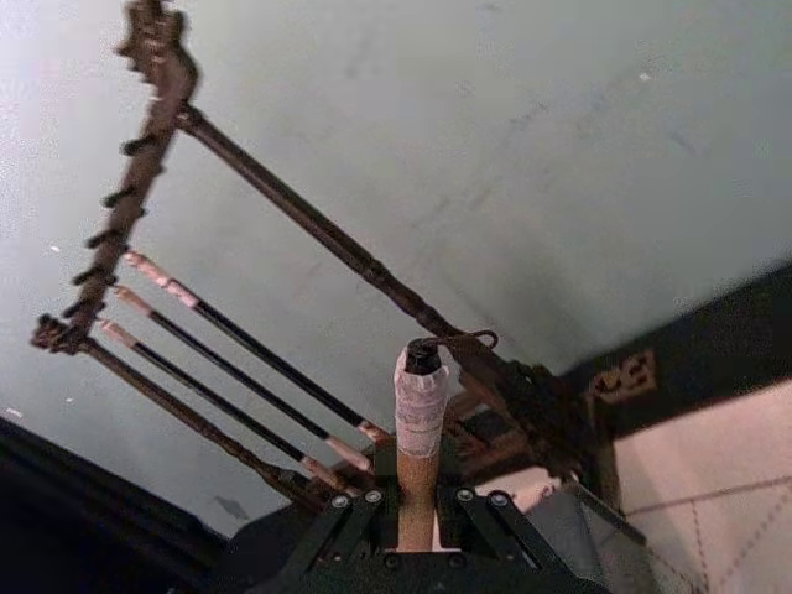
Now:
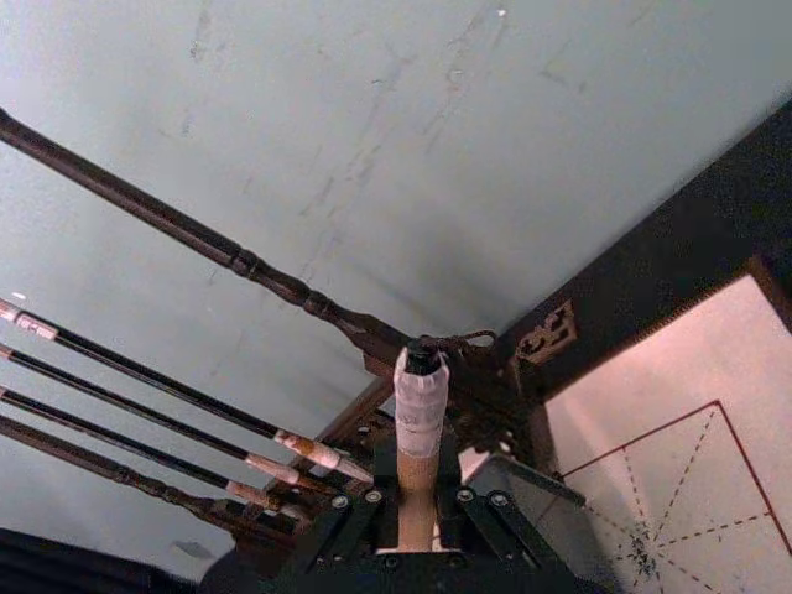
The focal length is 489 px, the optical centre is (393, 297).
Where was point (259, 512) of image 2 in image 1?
[321, 489]
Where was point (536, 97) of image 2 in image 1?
[660, 156]
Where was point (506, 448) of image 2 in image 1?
[576, 478]
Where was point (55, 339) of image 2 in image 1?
[193, 308]
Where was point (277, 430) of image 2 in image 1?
[362, 420]
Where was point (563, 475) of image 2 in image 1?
[627, 514]
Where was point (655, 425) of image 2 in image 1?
[729, 486]
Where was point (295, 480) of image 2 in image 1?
[365, 467]
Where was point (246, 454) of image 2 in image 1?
[327, 435]
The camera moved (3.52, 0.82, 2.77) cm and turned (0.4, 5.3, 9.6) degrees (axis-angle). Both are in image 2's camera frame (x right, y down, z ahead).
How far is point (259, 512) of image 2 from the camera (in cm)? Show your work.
In image 1: (321, 489)
Lens distortion: small
Without the rotation = (321, 489) rotated by (-0.4, -5.3, -9.6) degrees = (308, 509)
Parallax in x = 308 - 259 = 49 px
Pixels from centre = 308 - 393 = -85 px
Depth = (focal length × move right - pixels from centre × move ahead) / parallax = (489 × 3.52 - (-85) × 2.77) / 49 = (1721.28 - (-235.45)) / 49 = 1956.73 / 49 = 39.9 cm
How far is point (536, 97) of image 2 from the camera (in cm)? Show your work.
In image 1: (660, 156)
Lens distortion: small
Without the rotation = (660, 156) rotated by (-0.4, -5.3, -9.6) degrees = (578, 129)
Parallax in x = 578 - 536 = 42 px
Pixels from centre = 578 - 393 = 185 px
Depth = (focal length × move right - pixels from centre × move ahead) / parallax = (489 × 3.52 - 185 × 2.77) / 42 = (1721.28 - 512.45) / 42 = 1208.83 / 42 = 28.8 cm
